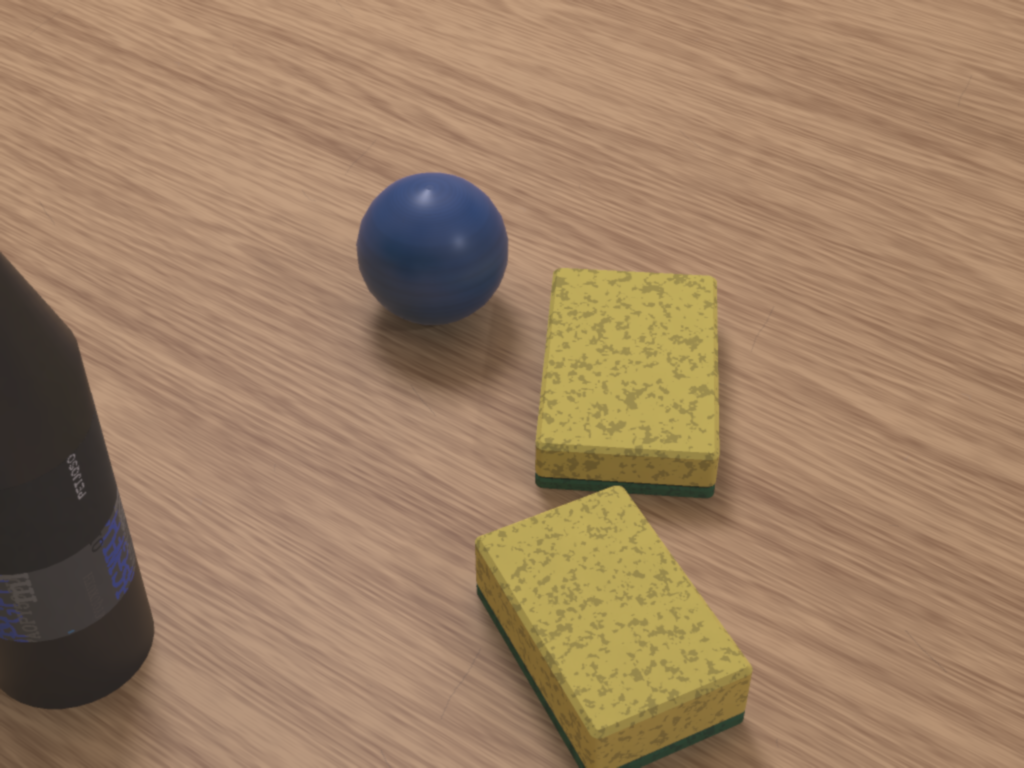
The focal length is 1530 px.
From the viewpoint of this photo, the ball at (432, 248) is 63.8 cm away.
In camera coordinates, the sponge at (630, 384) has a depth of 62.1 cm.
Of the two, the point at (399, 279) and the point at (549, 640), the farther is the point at (399, 279).
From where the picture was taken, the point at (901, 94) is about 81.5 cm away.
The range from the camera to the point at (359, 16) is 87.4 cm.
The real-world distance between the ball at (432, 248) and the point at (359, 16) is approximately 28.6 cm.
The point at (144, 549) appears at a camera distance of 59.3 cm.
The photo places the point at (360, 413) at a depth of 64.6 cm.
